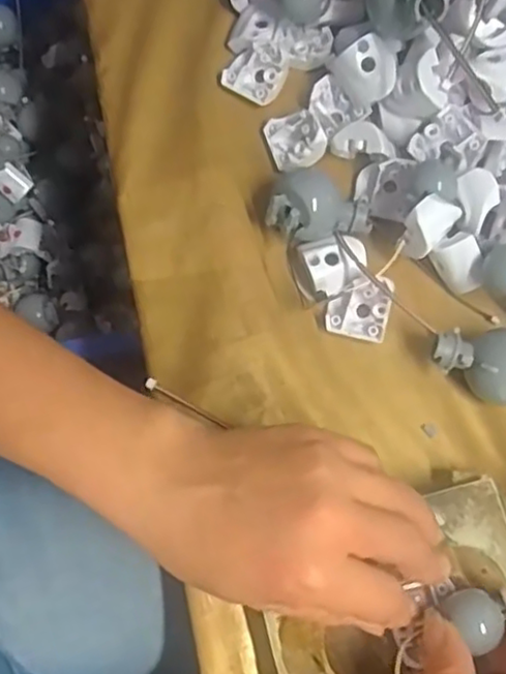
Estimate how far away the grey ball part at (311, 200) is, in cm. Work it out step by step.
Edge pixels: (265, 211), (367, 211)
Physical size ~ 5.2 cm
Apparent size = 367 - 265 = 102 px
Focal length ~ 690 px
Depth = focal length * physical size / apparent size = 690 * 5.2 / 102 = 35.2 cm
